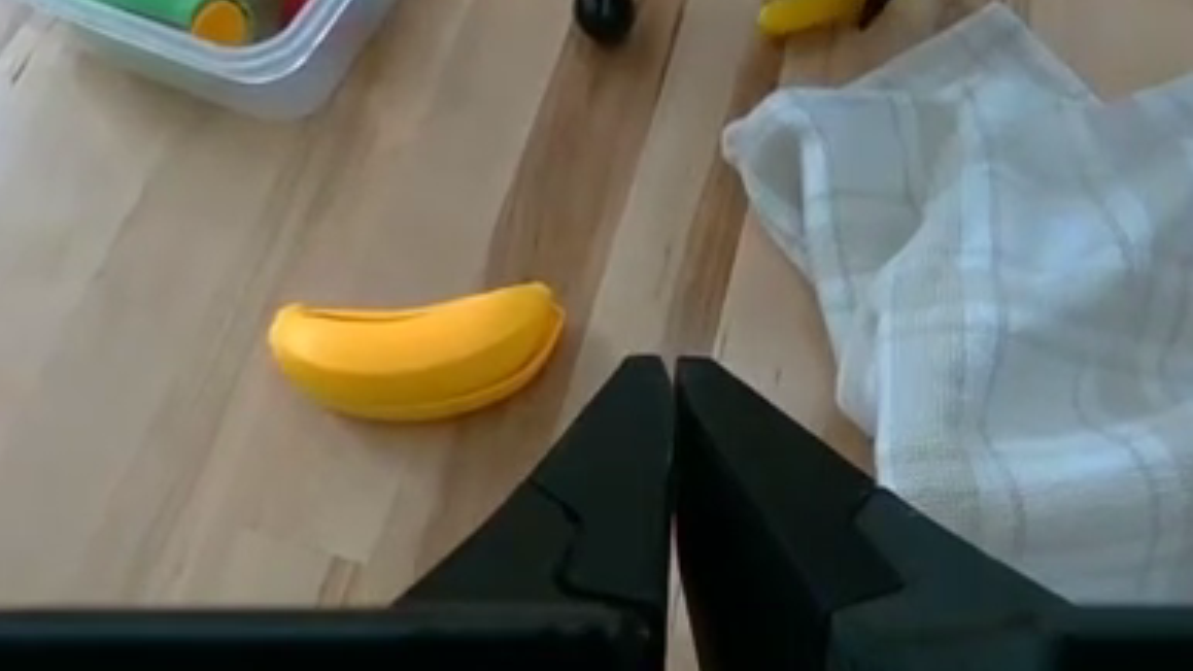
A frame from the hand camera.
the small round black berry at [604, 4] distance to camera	39.8 centimeters
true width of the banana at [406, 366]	3.5 centimeters
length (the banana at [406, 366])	8.8 centimeters
